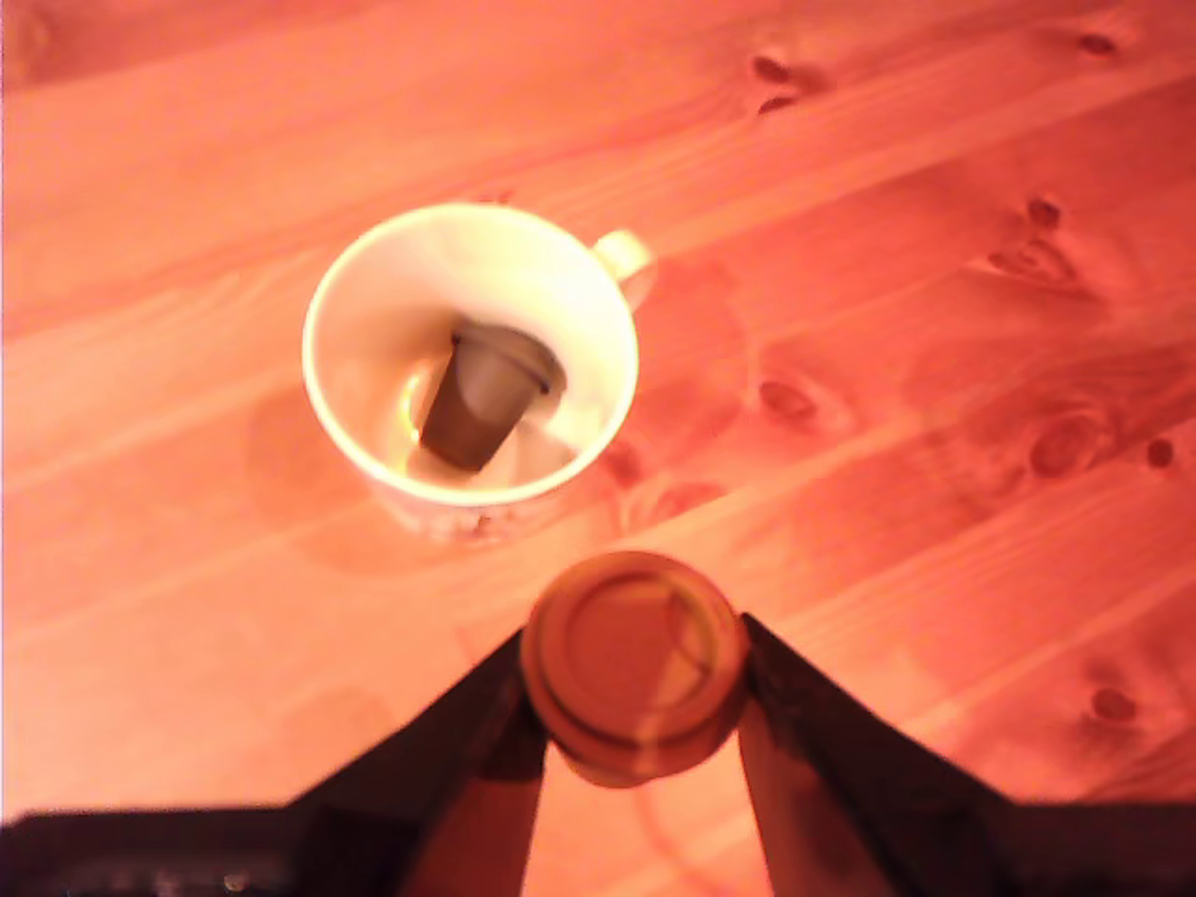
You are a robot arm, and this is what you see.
Measure the width of the capsule from the image. In mm, please.

Approximately 28 mm.

Which of these is closer to the viewer: the mug or the capsule?

The capsule.

